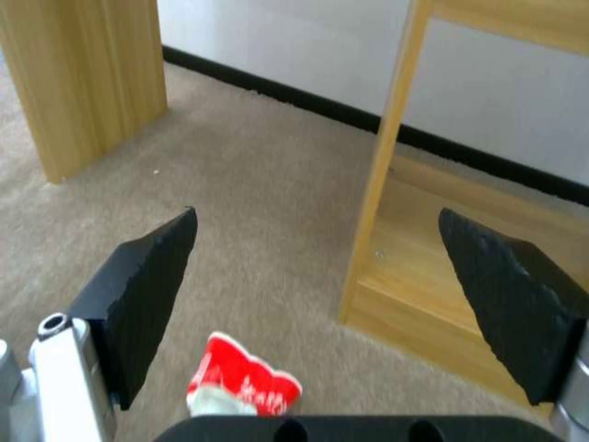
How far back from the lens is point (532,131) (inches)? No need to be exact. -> 35 inches
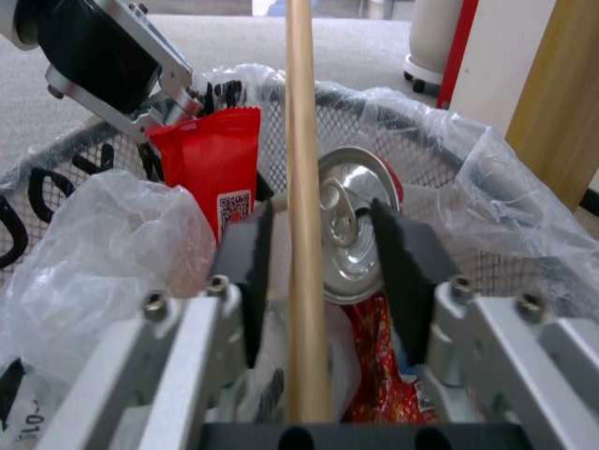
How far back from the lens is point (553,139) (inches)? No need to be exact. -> 20 inches
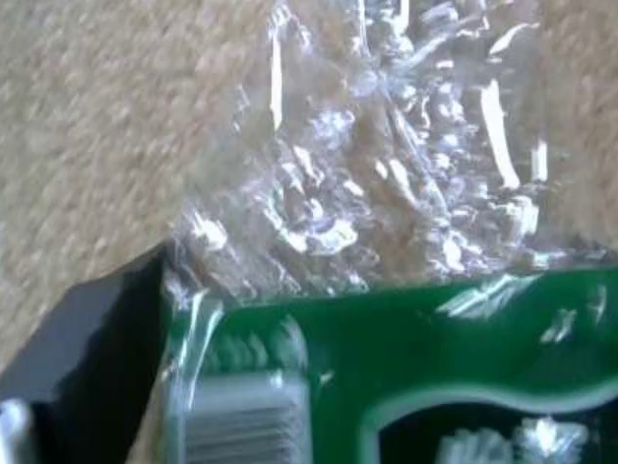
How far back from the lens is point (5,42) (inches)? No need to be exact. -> 6 inches
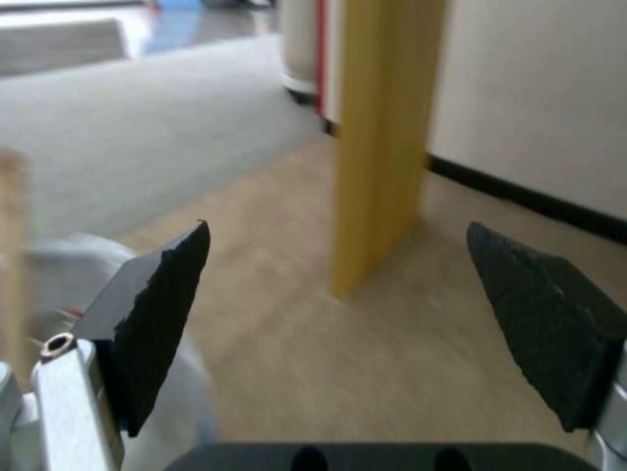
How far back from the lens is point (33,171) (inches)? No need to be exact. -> 46 inches
